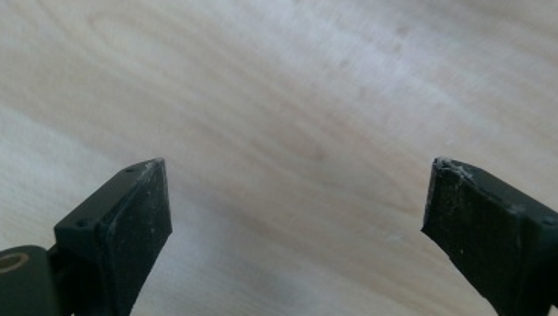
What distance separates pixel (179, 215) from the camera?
Depth: 14.2 cm.
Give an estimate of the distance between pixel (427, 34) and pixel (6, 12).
I'd say 16.2 cm.
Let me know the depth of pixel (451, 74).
Around 13.5 cm.
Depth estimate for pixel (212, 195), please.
Approximately 14.1 cm.
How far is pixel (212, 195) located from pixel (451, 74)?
Around 11.2 cm, point to point.
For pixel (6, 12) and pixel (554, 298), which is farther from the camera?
Pixel (6, 12).
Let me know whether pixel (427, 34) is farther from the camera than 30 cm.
No
